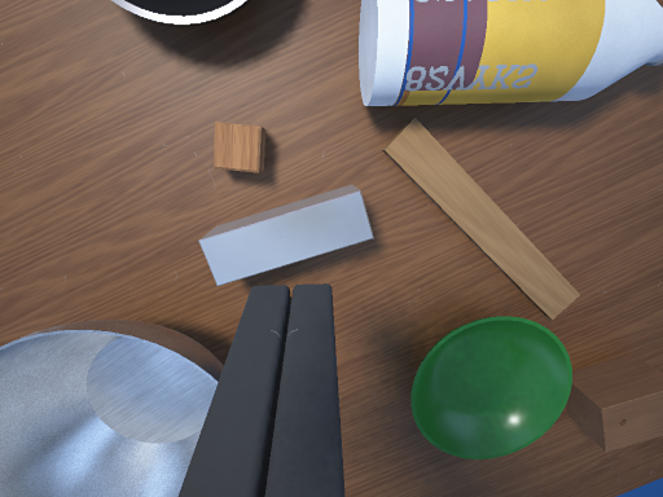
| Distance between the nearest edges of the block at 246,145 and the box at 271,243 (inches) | 1 |
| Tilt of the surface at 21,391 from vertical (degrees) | 31 |
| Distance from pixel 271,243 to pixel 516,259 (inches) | 7 |
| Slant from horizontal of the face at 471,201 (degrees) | 0 |
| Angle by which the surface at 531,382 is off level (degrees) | 37 |
